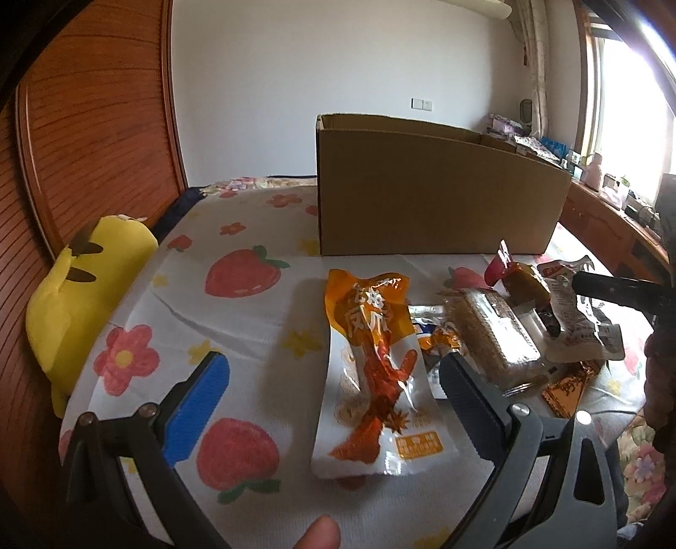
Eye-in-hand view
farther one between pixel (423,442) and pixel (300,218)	Pixel (300,218)
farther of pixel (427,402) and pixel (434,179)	Pixel (434,179)
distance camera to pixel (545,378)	5.3 in
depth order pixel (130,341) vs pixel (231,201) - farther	Pixel (231,201)
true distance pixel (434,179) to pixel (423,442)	7.8 in
